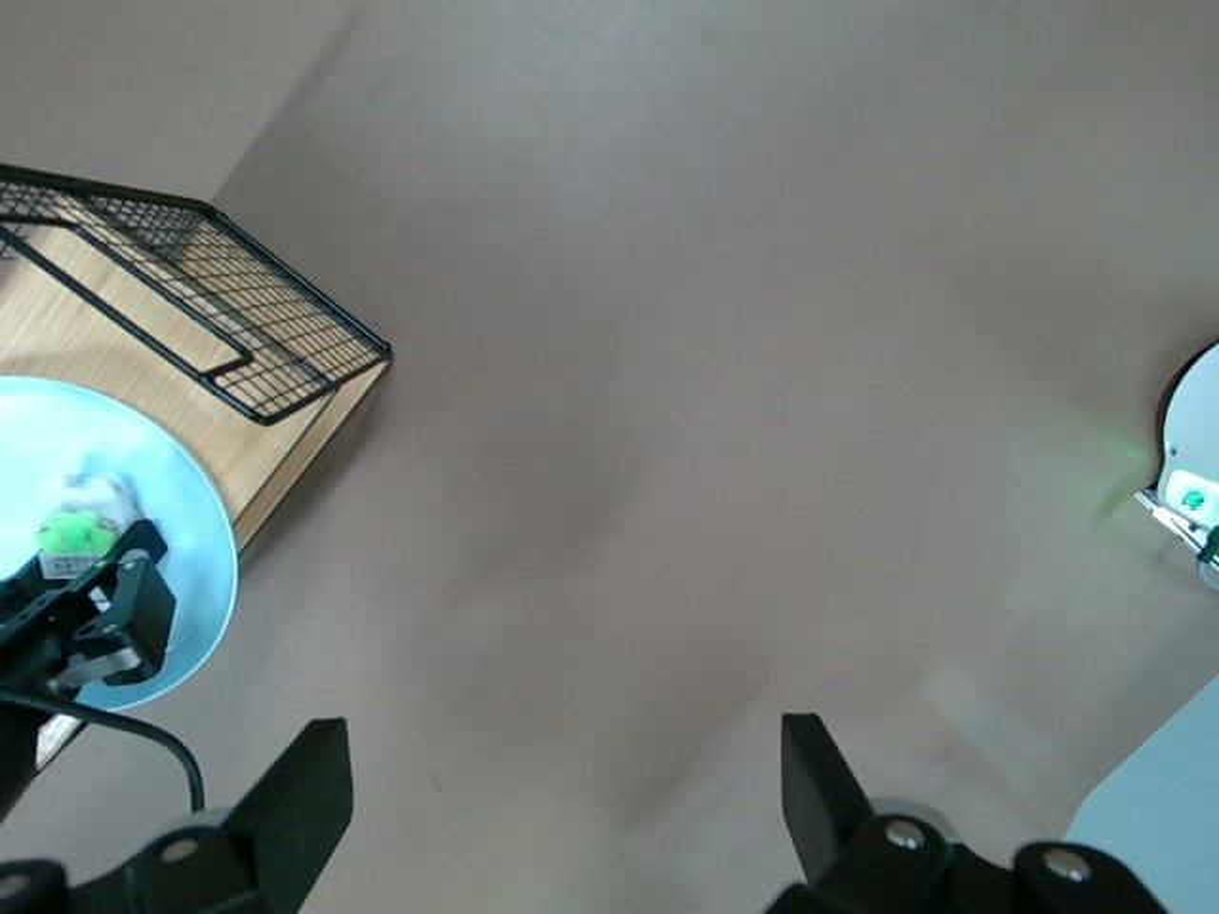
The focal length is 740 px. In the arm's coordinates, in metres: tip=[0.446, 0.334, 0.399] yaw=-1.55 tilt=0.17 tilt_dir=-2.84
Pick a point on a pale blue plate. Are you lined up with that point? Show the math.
Pale blue plate: pixel (61, 429)
Going straight down, the gripper lands at: (568, 393)
Error right in the picture ≈ -0.255 m
Error up in the picture ≈ 0.019 m, ignoring height (the point only appears below the landing spot because of the viewpoint)
Picture right, in the arm's axes = (cos(yaw), sin(yaw)) = (cos(-1.55), sin(-1.55)) = (0.021, -1.000)
Picture up, in the arm's axes = (-sin(yaw), cos(yaw)) = (1.000, 0.021)
Move = error right × picture right + error up × picture up = -0.255 × (0.021, -1.000) + 0.019 × (1.000, 0.021) = (0.014, 0.255) m
New position = tip + move = (0.446, 0.334) + (0.014, 0.255) = (0.460, 0.589) m
Length of the move = √(0.014² + 0.255²) = 0.255 m
Lined up (within 0.02 m)? 0.255 ≥ 0.02, so no
